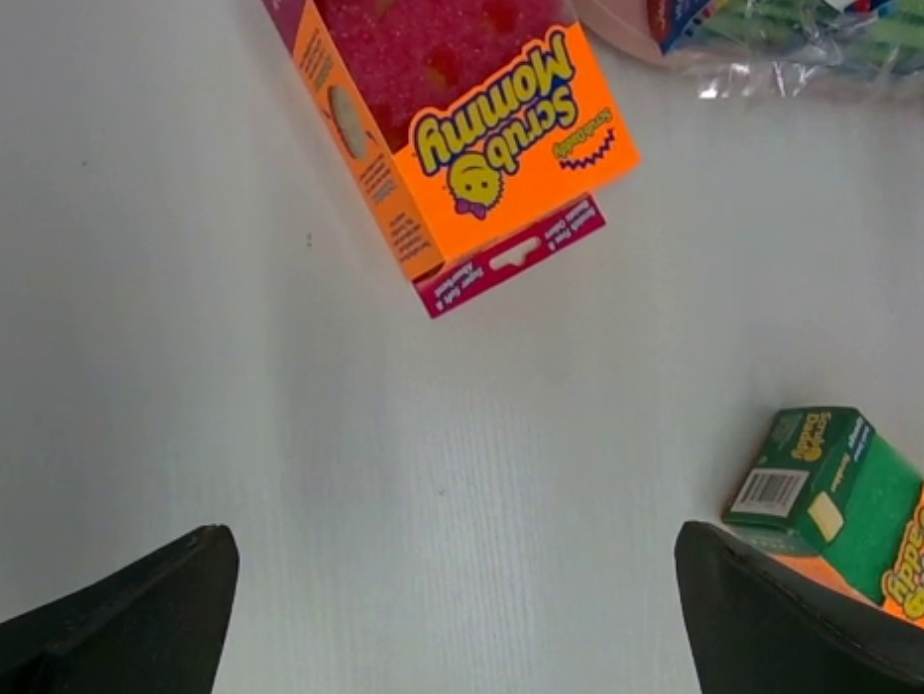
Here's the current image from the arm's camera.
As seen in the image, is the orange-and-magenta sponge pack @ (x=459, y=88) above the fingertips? Yes
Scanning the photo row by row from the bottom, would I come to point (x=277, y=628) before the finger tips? Yes
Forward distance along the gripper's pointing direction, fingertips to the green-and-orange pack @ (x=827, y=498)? 12.9 cm
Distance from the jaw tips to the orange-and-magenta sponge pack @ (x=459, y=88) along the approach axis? 21.1 cm
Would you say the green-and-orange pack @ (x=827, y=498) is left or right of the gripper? Right
